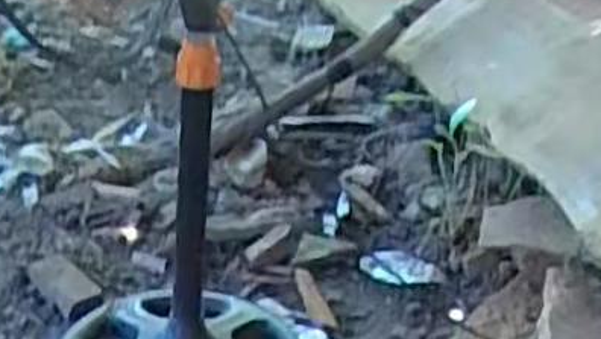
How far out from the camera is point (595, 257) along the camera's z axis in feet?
5.087

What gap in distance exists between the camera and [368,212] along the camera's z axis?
209.2 cm

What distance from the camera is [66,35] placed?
9.504 feet

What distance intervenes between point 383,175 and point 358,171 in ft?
0.192

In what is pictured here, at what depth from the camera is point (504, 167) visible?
6.502 feet

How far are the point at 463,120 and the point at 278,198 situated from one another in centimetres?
39.4

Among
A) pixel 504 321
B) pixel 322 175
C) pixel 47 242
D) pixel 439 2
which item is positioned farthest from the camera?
pixel 439 2

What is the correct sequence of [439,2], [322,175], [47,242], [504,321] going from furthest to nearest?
1. [439,2]
2. [322,175]
3. [47,242]
4. [504,321]

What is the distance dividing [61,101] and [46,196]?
0.659 m

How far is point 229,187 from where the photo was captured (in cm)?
209.7

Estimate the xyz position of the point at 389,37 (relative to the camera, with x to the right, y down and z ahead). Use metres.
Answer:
(0.202, -0.300, 2.334)

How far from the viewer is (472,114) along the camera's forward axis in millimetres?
1961

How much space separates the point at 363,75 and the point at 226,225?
2.252 ft

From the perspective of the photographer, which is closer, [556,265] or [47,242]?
[556,265]

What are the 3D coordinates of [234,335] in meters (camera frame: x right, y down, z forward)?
(-0.103, 0.260, 1.629)

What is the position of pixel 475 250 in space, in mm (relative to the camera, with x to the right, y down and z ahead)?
(314, 144, 1835)

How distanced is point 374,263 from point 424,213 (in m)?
0.163

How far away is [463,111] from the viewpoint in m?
1.967

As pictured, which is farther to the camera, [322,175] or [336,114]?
[336,114]

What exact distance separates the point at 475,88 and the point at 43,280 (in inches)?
40.11

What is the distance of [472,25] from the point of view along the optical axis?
2446 mm

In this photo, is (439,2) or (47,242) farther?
(439,2)

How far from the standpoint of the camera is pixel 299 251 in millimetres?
1883
